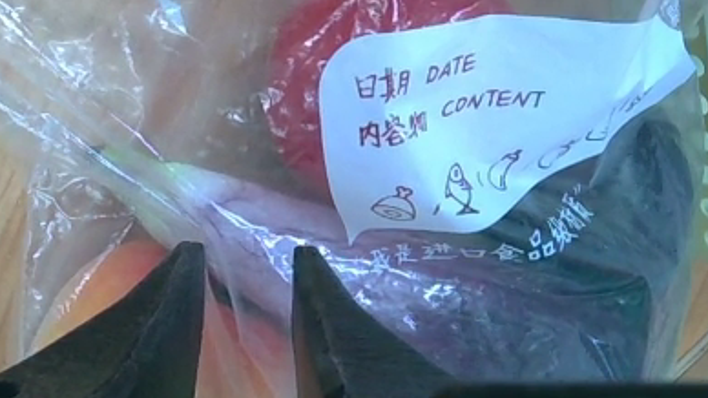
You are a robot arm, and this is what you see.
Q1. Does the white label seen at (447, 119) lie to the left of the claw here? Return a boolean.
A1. False

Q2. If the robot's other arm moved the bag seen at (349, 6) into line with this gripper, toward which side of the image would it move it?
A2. Left.

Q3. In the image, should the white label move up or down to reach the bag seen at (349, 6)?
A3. Up.

